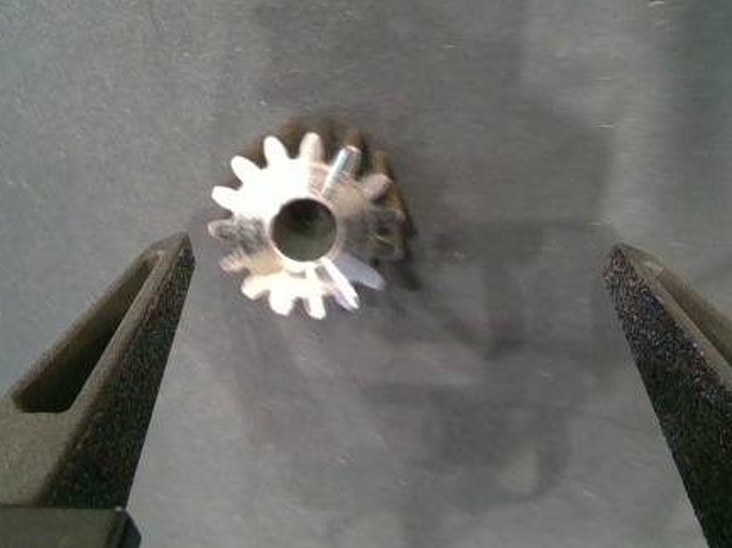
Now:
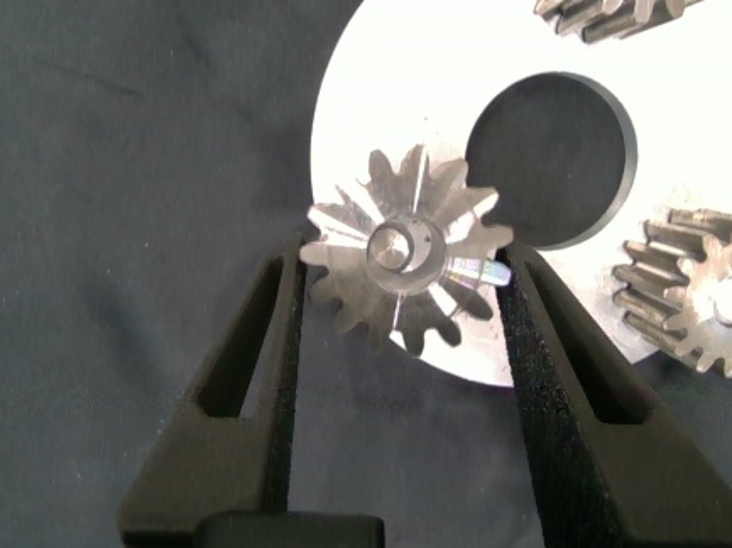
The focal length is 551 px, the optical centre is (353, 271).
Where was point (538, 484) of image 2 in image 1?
on the gripper
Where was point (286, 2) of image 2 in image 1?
out of view
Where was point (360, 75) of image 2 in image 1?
out of view
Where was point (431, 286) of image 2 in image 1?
moved
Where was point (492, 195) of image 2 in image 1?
moved
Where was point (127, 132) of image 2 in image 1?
out of view
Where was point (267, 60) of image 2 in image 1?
out of view
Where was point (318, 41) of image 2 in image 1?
out of view
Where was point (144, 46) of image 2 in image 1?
out of view
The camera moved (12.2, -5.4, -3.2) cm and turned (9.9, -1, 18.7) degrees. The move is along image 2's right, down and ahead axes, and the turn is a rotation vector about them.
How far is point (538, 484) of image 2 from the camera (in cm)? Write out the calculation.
In image 1: it moves with the camera, so can't triangulate
Depth by eye ≈ 9.4 cm
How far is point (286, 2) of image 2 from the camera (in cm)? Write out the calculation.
In image 1: out of view, so can't triangulate
Depth by eye ≈ 15.5 cm
